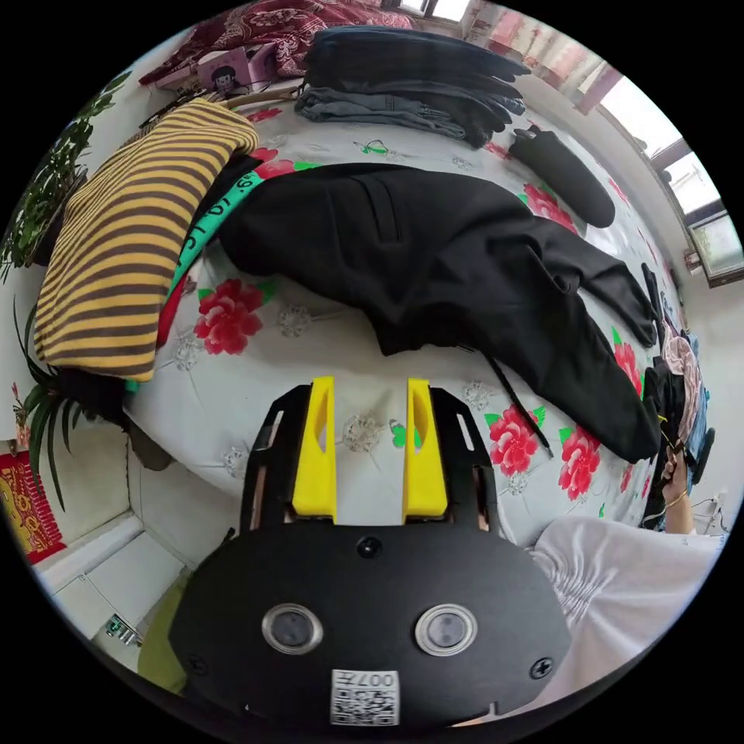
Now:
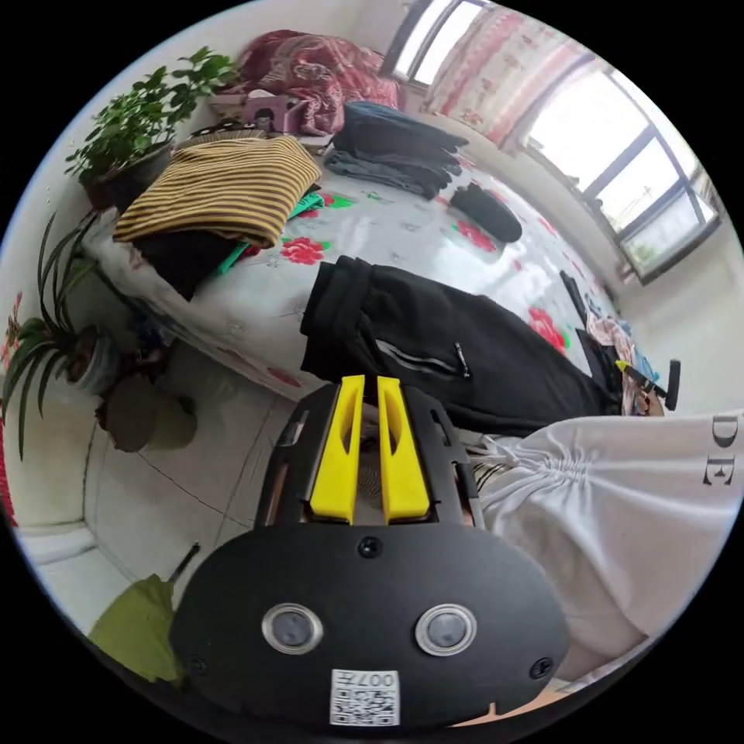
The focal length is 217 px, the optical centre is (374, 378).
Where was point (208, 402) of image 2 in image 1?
hidden
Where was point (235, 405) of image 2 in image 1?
hidden
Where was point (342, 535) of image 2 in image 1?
on the gripper
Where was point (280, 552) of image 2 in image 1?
on the gripper
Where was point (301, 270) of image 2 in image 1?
[223, 368]
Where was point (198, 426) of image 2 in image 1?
hidden
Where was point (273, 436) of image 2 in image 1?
hidden
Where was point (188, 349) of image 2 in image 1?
hidden
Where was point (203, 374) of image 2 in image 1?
hidden
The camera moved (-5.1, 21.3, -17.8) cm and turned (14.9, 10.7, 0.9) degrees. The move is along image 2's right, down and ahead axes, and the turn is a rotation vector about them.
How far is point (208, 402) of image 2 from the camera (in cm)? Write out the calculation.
Match in image 1: hidden, so can't triangulate
Depth ~ 88.7 cm
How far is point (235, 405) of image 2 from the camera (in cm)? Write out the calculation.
Match in image 1: hidden, so can't triangulate
Depth ~ 92.8 cm
